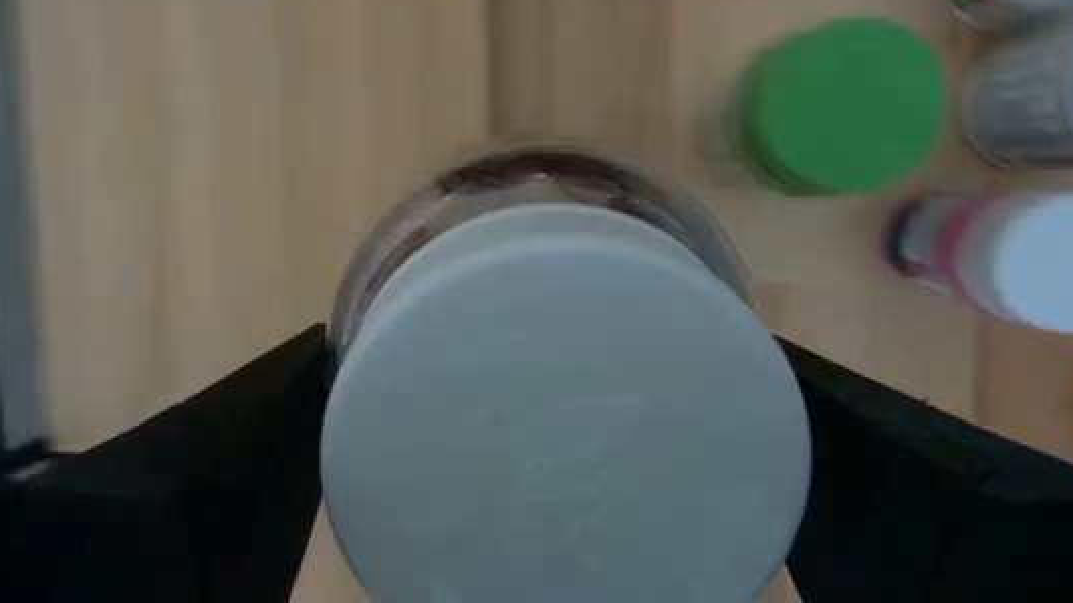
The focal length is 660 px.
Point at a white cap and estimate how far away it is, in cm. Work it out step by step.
Location: (565, 438)
Opposite edges: (329, 403), (801, 403)
Size in pixels = 801 - 329 = 472 px
Physical size ~ 4.9 cm
Depth = focal length * physical size / size in pixels = 660 * 4.9 / 472 = 6.9 cm
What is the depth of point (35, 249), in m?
0.268
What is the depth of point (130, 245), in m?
0.259
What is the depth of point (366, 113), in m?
0.237
